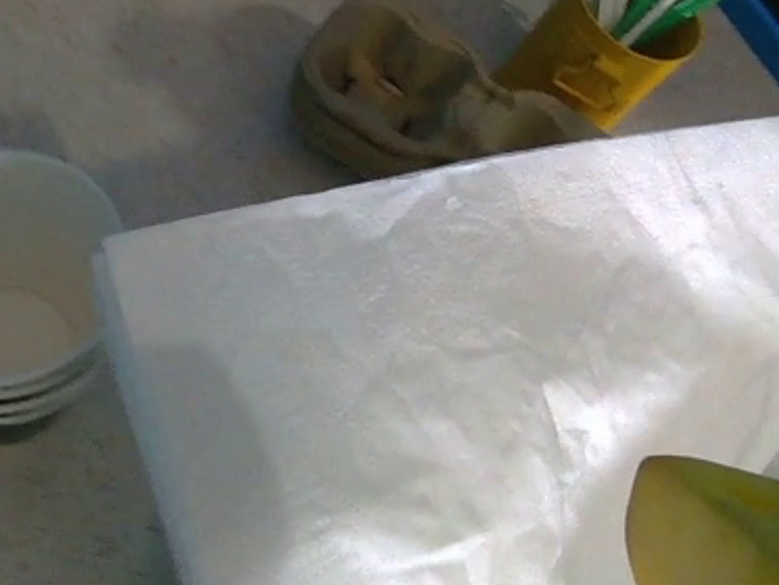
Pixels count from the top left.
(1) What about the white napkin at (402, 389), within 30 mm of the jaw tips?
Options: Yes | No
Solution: No
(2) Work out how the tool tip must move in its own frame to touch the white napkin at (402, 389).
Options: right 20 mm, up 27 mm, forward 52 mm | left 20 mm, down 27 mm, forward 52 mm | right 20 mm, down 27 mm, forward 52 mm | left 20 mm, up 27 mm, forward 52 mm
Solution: right 20 mm, down 27 mm, forward 52 mm
